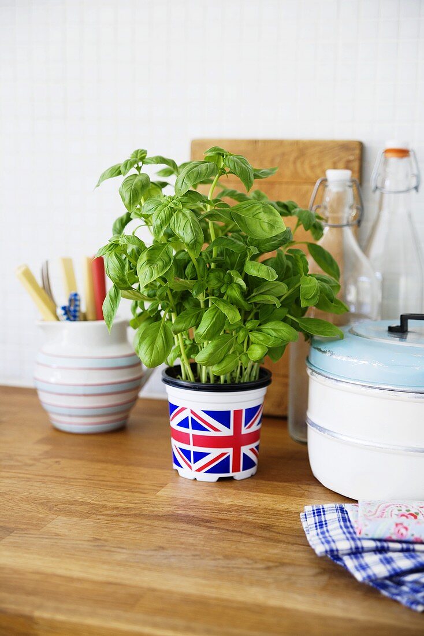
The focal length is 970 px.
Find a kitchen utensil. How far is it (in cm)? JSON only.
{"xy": [99, 285], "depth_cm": 128.8}
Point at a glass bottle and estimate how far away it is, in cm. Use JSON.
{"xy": [349, 282], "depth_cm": 125.6}
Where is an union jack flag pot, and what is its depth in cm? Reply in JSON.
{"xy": [215, 426], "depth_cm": 110.2}
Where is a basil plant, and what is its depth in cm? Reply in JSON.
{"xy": [214, 268], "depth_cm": 108.1}
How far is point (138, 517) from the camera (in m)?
1.042
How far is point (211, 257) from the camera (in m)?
1.107
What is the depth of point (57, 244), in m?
1.484
